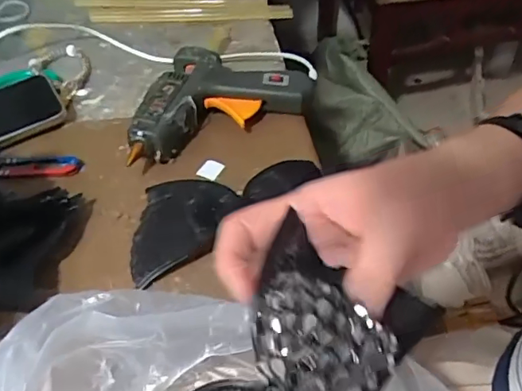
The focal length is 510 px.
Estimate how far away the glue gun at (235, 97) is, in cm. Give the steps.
Endpoints: (127, 142), (309, 75)
Physical size ~ 20.8 cm
Apparent size = sqrt((309 - 127)**2 + (142 - 75)**2) = 194 px
Distance = focal length * physical size / apparent size = 510 * 20.8 / 194 = 54.7 cm
